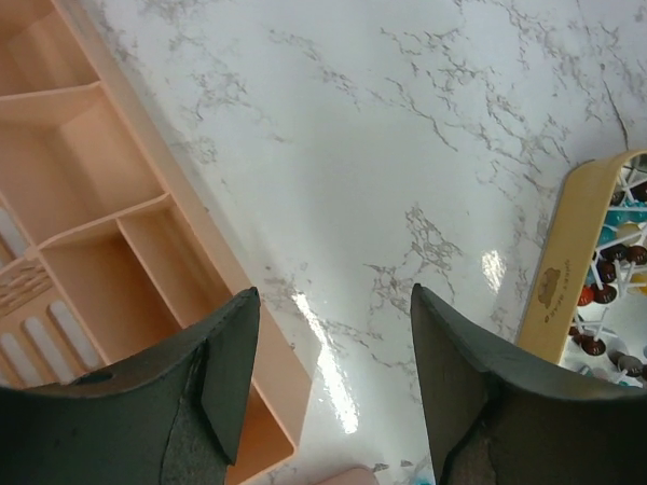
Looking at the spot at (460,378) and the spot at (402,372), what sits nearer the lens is the spot at (460,378).
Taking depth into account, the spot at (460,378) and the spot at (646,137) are 11.5 inches apart.
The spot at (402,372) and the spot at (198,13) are 11.5 inches apart.
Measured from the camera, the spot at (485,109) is 11.3 inches away.
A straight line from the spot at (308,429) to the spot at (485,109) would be 10.3 inches long.
